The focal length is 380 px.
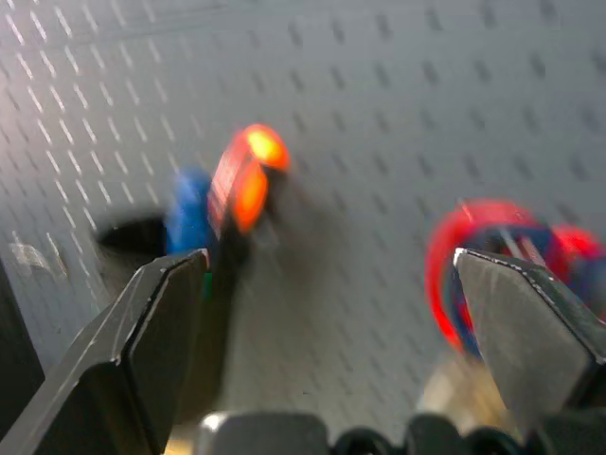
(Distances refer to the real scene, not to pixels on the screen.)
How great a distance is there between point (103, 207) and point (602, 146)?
365 millimetres

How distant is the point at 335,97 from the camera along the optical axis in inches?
8.73

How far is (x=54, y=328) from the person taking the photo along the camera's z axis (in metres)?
0.453

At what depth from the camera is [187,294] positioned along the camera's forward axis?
0.089 meters

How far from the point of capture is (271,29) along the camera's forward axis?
22.0 cm

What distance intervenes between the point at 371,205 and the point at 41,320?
1.458ft

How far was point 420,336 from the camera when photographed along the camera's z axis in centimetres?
26.4

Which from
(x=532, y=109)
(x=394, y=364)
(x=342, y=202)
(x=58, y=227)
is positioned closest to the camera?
(x=532, y=109)

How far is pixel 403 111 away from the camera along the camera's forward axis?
21.1cm

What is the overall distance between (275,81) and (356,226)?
106 mm

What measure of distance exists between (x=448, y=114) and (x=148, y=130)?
0.215m

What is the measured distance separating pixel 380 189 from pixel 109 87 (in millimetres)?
219

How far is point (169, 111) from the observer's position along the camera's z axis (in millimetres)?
270

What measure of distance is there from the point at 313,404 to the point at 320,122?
242mm

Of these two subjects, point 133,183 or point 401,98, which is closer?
point 401,98

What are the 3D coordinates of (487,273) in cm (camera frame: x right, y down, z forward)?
(4.6, 1.1, 9.2)

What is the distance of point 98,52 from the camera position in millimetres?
273

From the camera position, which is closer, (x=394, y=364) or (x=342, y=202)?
(x=342, y=202)

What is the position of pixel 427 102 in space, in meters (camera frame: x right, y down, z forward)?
(0.069, -0.070, 0.205)

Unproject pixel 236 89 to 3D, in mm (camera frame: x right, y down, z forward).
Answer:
(-43, -92, 244)

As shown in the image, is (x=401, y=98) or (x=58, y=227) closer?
(x=401, y=98)

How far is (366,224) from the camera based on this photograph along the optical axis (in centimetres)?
24.5

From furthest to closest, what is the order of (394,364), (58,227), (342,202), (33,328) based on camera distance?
(33,328)
(58,227)
(394,364)
(342,202)
